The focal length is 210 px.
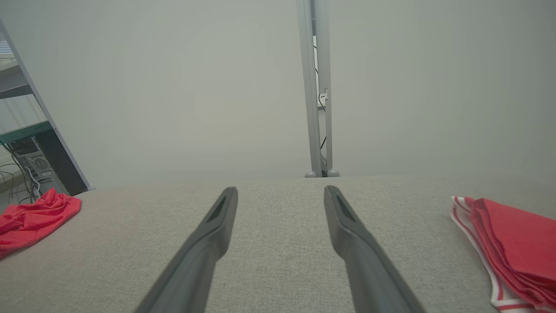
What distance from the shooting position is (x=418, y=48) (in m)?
0.516

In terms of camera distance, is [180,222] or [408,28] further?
[408,28]

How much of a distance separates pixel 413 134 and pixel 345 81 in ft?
0.812

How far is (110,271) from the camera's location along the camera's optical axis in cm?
25.8

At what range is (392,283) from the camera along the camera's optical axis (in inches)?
2.40

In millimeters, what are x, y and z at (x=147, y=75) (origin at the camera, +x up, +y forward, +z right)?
(310, 666, -410)

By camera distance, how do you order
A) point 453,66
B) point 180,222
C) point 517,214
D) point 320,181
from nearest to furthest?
point 517,214
point 180,222
point 320,181
point 453,66

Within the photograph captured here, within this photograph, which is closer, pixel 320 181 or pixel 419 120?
pixel 320 181

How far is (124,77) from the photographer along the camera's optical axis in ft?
2.234

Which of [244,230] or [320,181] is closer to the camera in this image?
[244,230]

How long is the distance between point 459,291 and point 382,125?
515mm

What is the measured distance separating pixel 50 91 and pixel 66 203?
0.603m

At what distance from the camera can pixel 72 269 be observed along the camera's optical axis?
0.271 metres

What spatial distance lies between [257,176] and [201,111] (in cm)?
27.9

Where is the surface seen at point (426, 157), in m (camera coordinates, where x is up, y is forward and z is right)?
(0.050, 0.632, 0.442)

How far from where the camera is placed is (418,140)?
2.014ft

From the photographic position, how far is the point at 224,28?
573 mm

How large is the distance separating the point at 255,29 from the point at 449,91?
533mm

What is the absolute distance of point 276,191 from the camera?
0.389 m

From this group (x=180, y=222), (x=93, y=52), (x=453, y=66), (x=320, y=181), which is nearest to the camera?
(x=180, y=222)

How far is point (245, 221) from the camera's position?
0.313 metres

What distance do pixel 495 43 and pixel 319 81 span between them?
1.371 ft

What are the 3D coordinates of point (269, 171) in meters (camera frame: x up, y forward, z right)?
(0.012, 0.744, -0.032)
